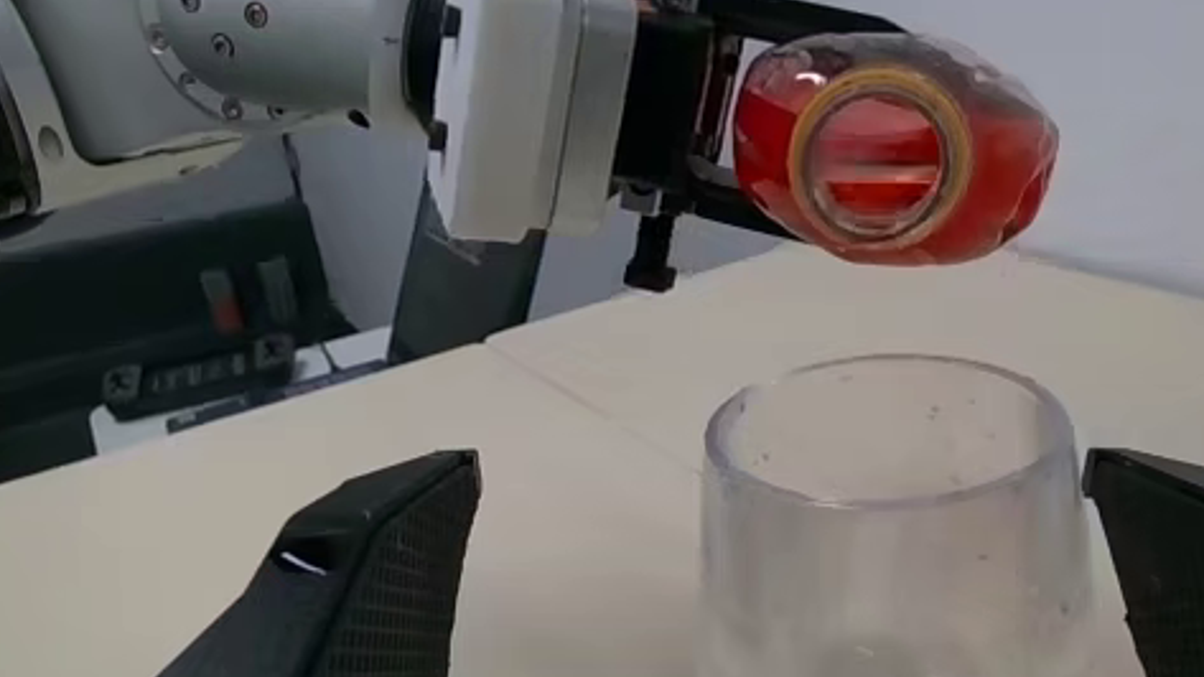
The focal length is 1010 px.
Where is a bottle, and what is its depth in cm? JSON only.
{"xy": [892, 148], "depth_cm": 18.5}
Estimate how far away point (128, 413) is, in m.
1.040
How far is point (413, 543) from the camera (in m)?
0.084
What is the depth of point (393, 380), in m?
0.713
